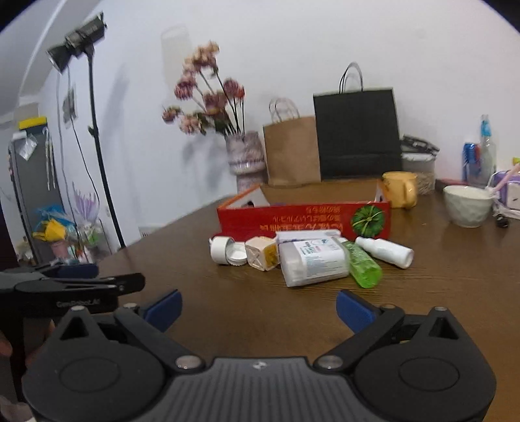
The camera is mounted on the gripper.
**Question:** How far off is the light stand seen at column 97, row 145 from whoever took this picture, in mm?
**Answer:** ~834 mm

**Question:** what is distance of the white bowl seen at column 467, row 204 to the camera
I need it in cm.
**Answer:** ~33.4 cm

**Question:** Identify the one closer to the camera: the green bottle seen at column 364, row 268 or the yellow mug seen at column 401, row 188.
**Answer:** The green bottle

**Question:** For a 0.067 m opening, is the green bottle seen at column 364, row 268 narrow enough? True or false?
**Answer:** True

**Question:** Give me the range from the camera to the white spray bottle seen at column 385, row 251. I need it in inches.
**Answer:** ~12.1 in

